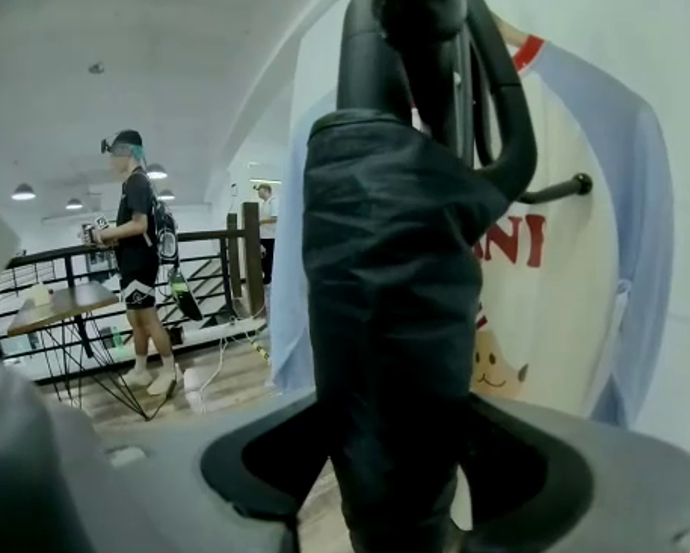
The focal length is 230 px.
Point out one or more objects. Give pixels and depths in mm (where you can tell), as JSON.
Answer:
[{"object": "person", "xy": [138, 268]}, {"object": "folded black umbrella", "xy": [396, 330], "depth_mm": 70}]

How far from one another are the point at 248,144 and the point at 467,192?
168.12 inches

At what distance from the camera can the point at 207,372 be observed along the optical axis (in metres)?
1.723

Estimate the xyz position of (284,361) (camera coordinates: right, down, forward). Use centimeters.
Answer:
(-8.7, 11.8, 31.2)

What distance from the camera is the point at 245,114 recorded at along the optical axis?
7.018ft

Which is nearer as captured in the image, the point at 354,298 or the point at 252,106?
the point at 354,298

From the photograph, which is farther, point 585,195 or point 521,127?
point 585,195

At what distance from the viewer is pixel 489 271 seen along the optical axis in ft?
0.619

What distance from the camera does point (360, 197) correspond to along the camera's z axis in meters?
0.072

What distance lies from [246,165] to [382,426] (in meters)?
4.941

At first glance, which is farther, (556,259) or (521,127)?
(556,259)

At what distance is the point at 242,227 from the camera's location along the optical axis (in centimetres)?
231.1

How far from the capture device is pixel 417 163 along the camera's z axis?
0.067m

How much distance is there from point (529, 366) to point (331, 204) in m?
0.249

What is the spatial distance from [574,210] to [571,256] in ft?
0.146

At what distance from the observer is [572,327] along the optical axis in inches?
6.14

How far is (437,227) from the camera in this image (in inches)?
2.63

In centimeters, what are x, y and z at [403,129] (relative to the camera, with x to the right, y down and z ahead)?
(1.8, -5.1, 6.9)
